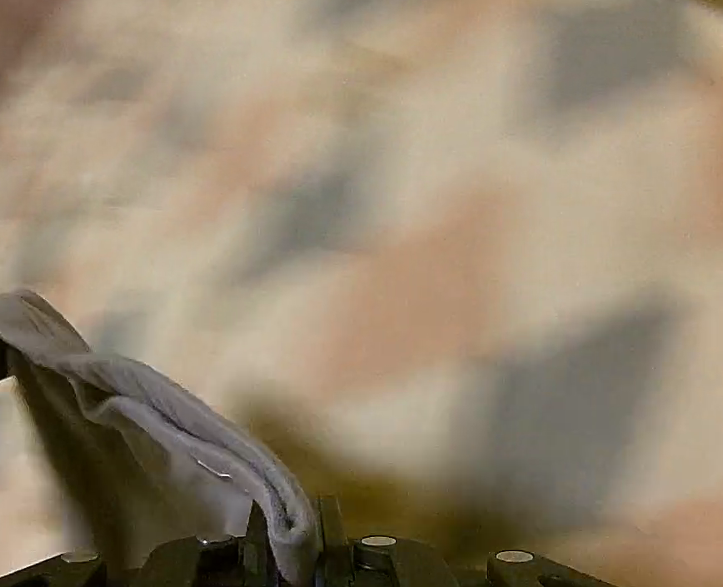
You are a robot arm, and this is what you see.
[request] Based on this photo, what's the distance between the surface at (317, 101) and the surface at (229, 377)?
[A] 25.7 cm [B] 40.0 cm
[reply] [A] 25.7 cm
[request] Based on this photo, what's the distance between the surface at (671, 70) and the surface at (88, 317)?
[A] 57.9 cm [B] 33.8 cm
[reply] [A] 57.9 cm
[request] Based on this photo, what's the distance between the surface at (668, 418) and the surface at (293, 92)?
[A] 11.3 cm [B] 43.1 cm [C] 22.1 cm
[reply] [B] 43.1 cm
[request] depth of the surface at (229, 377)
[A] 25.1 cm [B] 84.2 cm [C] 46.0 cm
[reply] [C] 46.0 cm
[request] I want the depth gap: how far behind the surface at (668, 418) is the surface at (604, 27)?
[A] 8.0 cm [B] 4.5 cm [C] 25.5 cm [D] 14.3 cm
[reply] [D] 14.3 cm
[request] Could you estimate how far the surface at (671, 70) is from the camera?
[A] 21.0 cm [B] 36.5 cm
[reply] [B] 36.5 cm
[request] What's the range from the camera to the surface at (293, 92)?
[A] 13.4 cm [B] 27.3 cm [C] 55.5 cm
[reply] [C] 55.5 cm
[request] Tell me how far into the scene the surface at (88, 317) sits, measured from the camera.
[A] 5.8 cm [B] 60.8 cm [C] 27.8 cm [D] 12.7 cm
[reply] [B] 60.8 cm
